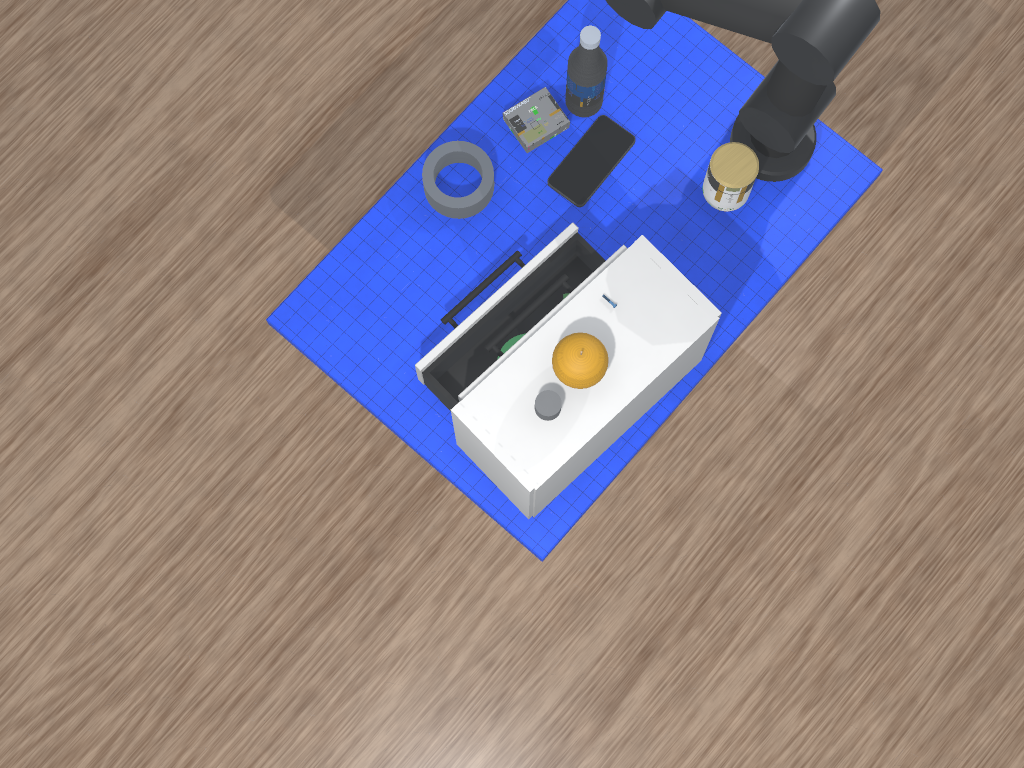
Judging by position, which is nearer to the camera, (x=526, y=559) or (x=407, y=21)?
(x=526, y=559)

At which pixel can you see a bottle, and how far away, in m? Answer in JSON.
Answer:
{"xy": [586, 74], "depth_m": 2.440}

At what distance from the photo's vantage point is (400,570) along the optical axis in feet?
10.588

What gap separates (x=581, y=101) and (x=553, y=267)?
271 millimetres

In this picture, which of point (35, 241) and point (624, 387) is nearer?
point (624, 387)

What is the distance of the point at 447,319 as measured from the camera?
243.7 centimetres

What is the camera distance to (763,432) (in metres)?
3.292

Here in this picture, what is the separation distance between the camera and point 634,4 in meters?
2.307

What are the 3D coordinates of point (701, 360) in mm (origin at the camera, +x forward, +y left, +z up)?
(2490, -290, 36)

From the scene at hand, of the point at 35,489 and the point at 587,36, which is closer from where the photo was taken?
the point at 587,36

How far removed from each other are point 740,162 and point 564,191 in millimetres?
281

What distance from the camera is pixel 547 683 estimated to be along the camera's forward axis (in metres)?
3.174

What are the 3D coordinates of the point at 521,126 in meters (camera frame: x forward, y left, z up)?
(2.554, -0.015, 0.404)

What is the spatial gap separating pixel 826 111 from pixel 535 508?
1478mm

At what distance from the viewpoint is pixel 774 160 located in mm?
2530

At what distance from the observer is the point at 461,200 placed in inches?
98.49

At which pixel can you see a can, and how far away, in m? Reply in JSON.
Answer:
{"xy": [730, 176], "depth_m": 2.444}

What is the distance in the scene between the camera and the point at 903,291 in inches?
132.37

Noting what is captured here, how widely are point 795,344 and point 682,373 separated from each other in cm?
95.9
